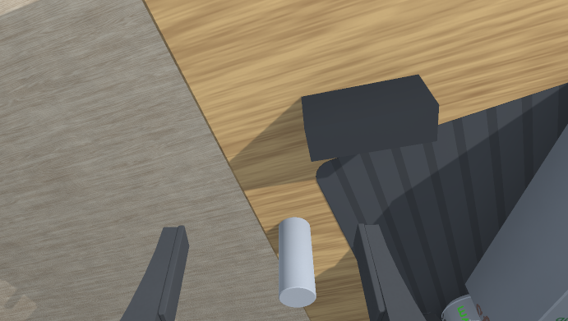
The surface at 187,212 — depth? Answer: 1431 millimetres or so.
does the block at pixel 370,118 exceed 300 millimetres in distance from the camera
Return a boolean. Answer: false
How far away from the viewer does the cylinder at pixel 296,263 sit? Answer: Around 210 millimetres.
